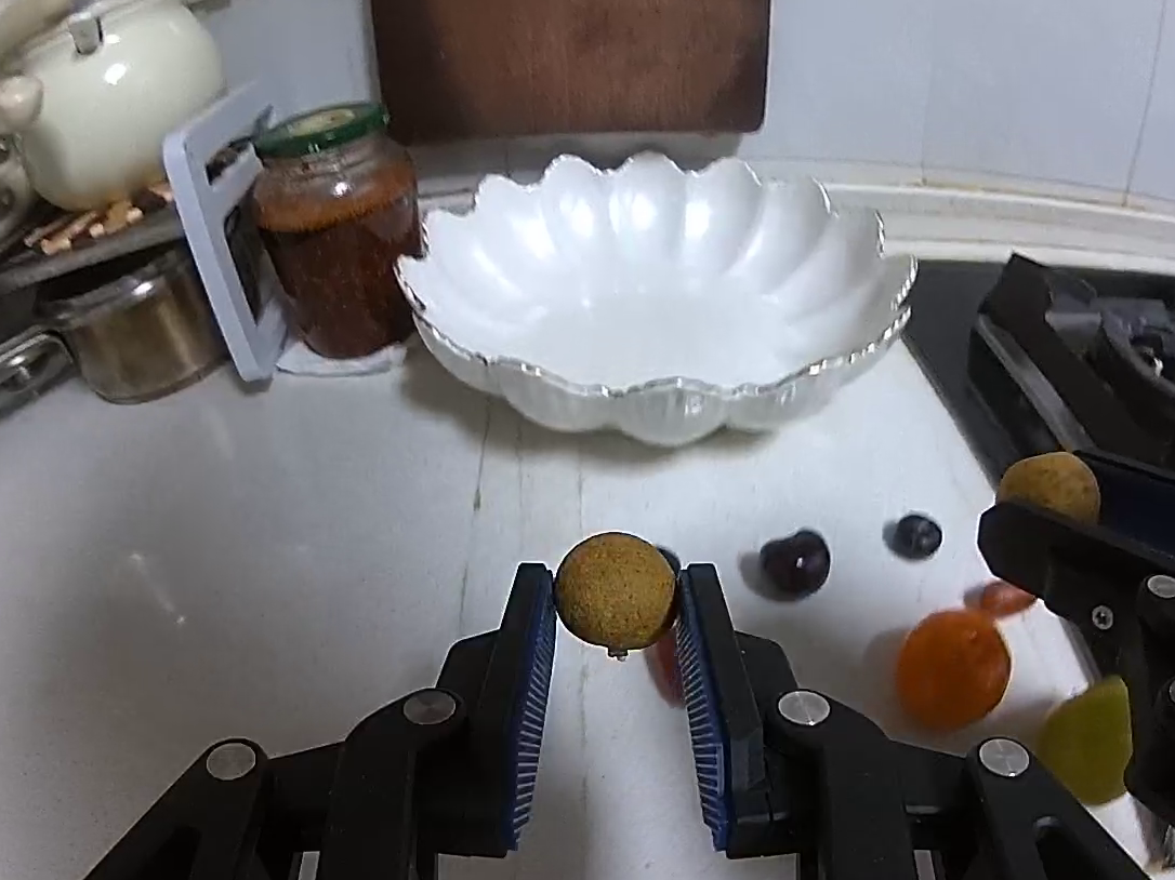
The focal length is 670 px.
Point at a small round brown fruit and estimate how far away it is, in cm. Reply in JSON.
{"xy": [618, 590], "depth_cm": 11.1}
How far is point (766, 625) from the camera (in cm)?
24.9
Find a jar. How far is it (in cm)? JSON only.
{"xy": [342, 231], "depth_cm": 33.7}
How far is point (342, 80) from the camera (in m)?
0.421
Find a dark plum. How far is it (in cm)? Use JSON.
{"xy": [793, 563], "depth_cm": 24.7}
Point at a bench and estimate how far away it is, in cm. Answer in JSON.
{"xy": [190, 599], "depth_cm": 25.8}
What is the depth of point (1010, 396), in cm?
34.5
